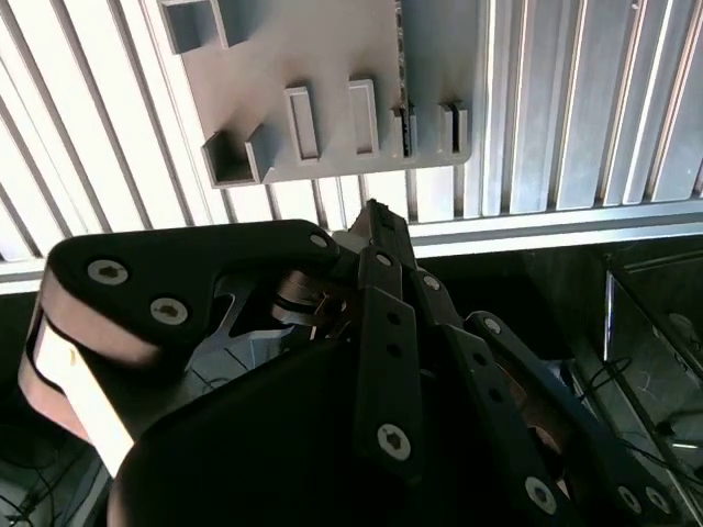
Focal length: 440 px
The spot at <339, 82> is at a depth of 32 cm.
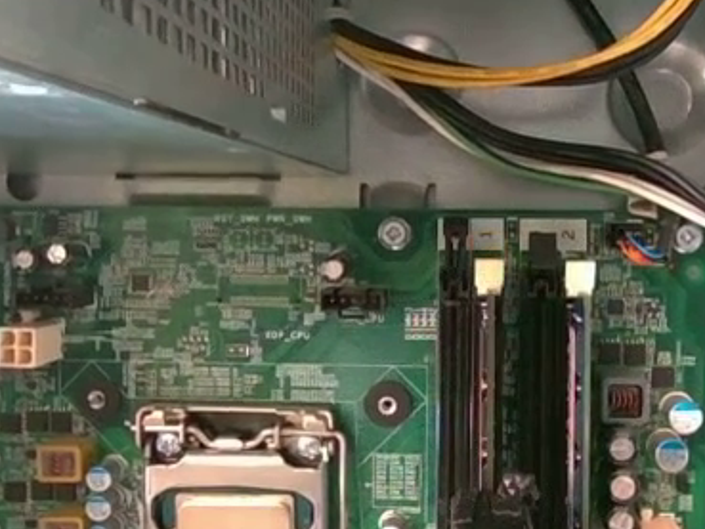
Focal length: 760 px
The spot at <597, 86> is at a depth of 19 cm.
